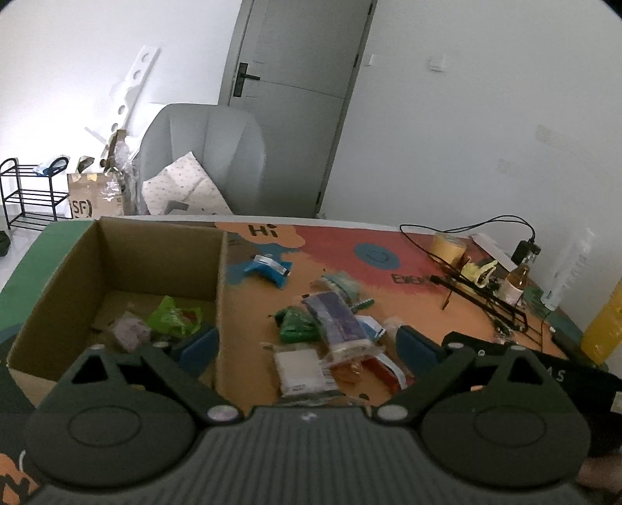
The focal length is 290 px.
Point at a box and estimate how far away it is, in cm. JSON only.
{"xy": [62, 295], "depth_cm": 18.7}
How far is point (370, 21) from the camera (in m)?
1.47
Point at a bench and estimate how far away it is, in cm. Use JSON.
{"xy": [408, 295], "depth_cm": 46.0}
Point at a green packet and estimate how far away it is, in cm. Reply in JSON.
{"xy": [175, 317], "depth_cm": 26.7}
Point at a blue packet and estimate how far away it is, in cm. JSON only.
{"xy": [268, 268], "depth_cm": 39.7}
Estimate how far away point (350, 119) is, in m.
1.82
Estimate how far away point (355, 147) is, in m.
1.77
